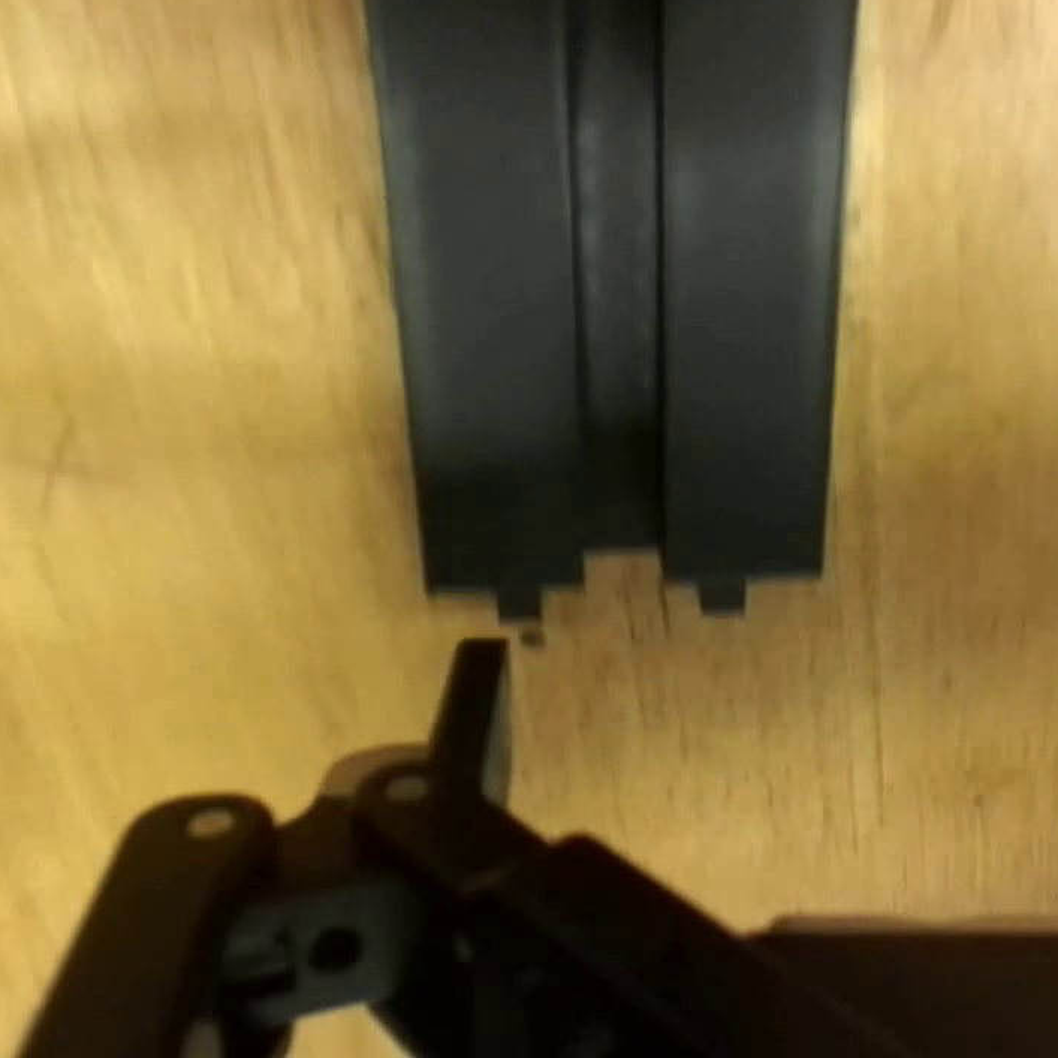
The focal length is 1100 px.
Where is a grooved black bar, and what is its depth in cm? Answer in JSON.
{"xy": [757, 38], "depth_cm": 14.9}
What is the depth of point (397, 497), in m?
0.184
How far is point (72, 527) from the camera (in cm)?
18.4
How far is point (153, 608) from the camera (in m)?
0.191
